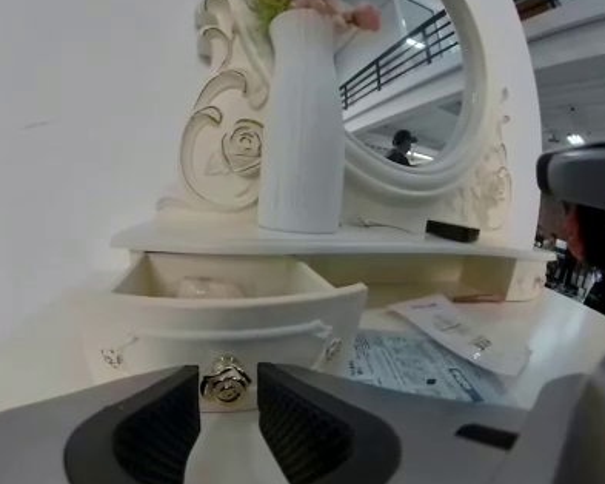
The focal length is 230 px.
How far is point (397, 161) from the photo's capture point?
1.192 feet

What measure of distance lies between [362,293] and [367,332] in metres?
0.10

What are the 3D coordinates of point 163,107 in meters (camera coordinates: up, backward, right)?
(0.191, -0.254, -0.175)

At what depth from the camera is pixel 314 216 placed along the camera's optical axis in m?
0.23

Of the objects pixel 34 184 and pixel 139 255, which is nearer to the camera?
pixel 139 255

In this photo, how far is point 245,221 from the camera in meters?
0.28

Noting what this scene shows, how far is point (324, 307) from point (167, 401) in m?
0.09

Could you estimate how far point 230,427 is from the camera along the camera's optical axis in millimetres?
102

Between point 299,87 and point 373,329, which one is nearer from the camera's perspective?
point 299,87

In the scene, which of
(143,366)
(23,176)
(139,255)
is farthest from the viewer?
(23,176)

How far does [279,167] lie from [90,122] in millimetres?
291

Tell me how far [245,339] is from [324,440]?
2.16 inches

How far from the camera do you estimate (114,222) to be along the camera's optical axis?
0.841 feet

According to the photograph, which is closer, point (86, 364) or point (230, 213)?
point (86, 364)

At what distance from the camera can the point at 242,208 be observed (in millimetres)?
296

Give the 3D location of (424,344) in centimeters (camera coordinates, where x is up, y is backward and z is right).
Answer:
(-9.6, -21.6, 12.3)

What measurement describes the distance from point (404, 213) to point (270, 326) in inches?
13.34

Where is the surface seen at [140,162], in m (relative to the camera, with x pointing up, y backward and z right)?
(0.115, -0.256, -0.212)

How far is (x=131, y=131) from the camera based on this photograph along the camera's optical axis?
246 millimetres

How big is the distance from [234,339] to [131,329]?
0.05 m

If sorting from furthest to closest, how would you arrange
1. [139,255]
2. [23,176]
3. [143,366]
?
1. [23,176]
2. [139,255]
3. [143,366]

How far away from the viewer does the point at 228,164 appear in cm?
27.4

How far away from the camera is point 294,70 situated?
0.21 m
